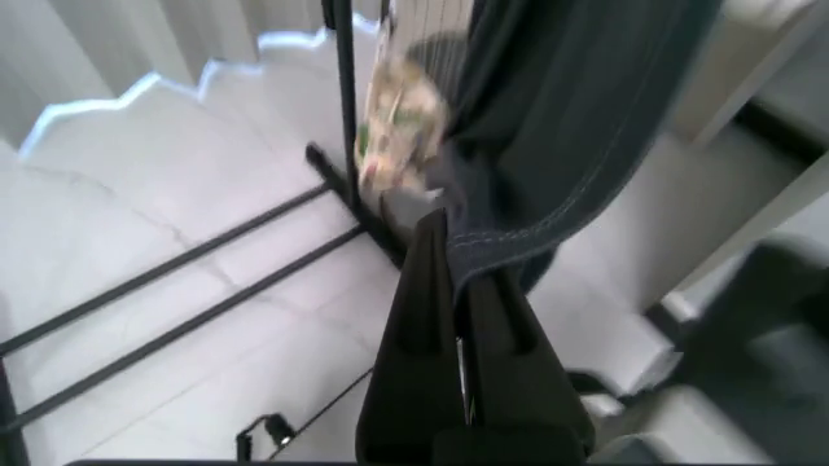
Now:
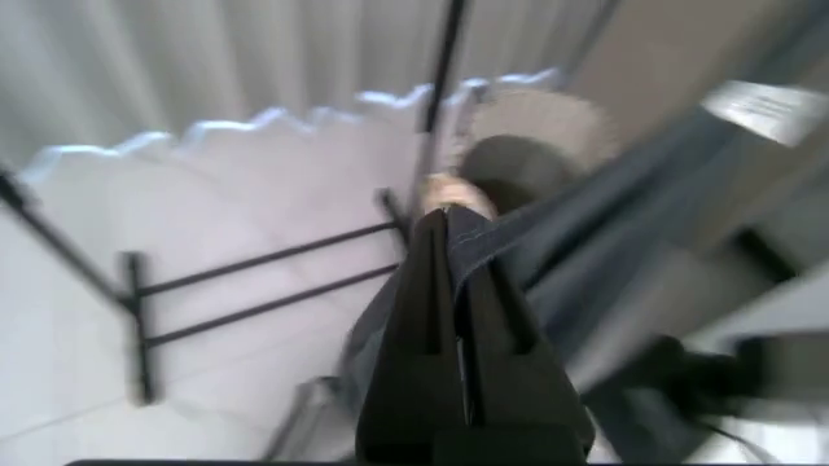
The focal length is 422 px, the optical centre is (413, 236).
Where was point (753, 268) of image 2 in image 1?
[759, 148]
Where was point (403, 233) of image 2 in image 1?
[342, 195]
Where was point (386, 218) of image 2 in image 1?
[321, 178]
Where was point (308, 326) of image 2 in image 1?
[247, 340]
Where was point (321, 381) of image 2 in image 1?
[264, 423]
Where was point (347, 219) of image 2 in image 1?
[273, 191]
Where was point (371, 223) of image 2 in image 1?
[303, 188]
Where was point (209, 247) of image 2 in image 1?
[88, 268]
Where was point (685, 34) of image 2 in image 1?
out of view
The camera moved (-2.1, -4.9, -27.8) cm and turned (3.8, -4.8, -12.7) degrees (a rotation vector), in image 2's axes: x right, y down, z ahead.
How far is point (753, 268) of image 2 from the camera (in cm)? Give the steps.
Match in image 1: (759, 148)
Lens distortion: small
With the camera's turn undone = (759, 148) rotated by (-3.8, 4.8, 12.7) degrees = (829, 258)
Shift in x = 829 - 753 = 76 px
Pixels from centre = 829 - 413 = 416 px
Depth = (focal length * move right - pixels from centre * move ahead) / shift = (422 * (-2.1) - 416 * (-27.8)) / 76 = (-886.2 - (-11564.8)) / 76 = 10678.6 / 76 = 140.5 cm
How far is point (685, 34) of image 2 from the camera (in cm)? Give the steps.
Match in image 1: out of view, so can't triangulate
Depth ≈ 126.2 cm
